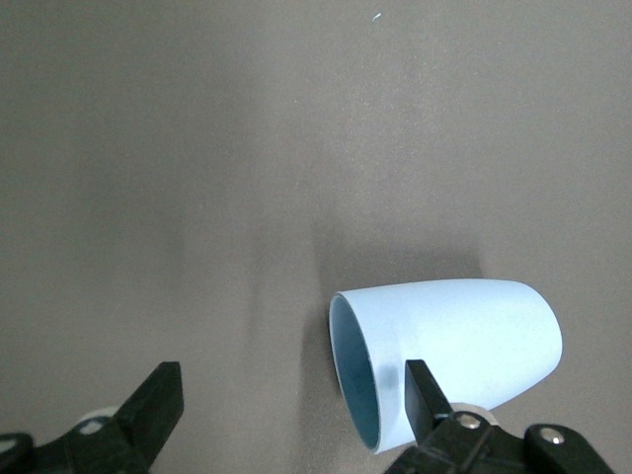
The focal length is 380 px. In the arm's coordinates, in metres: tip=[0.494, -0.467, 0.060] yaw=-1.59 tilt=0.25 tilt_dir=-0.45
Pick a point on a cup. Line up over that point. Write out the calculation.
Cup: at (486, 336)
Spot straight below the gripper: (291, 359)
Offset right in the image ≈ 0.088 m
Offset up in the image ≈ 0.018 m
Image right, in the arm's axes = (cos(yaw), sin(yaw)) = (cos(-1.59), sin(-1.59)) = (-0.019, -1.000)
Image up, in the arm's axes = (-sin(yaw), cos(yaw)) = (1.000, -0.019)
Move = offset right × image right + offset up × image up = 0.088 × (-0.019, -1.000) + 0.018 × (1.000, -0.019) = (0.016, -0.088) m
Target = tip + move = (0.494, -0.467) + (0.016, -0.088) = (0.510, -0.555) m
Distance to move = √(0.016² + (-0.088)²) = 0.089 m
Lined up to begin with (within 0.02 m)? 0.089 ≥ 0.02, so no
